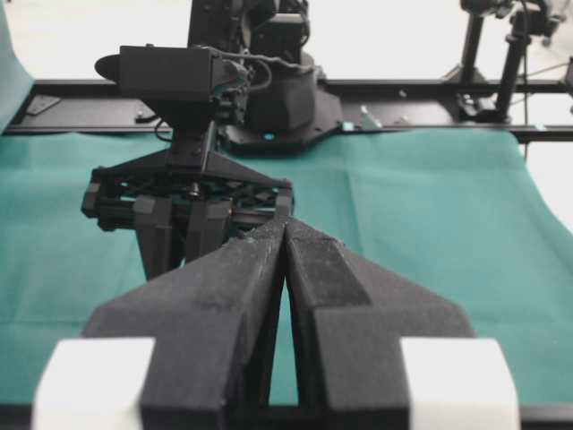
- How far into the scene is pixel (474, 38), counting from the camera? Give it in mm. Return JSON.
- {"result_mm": 796}
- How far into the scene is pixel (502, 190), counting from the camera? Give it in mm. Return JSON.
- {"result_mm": 630}
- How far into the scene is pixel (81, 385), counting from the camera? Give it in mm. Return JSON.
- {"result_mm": 52}
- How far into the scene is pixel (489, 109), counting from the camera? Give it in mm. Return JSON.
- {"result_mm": 774}
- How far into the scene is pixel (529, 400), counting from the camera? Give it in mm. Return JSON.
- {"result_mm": 423}
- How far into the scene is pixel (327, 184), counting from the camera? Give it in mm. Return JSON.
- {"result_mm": 639}
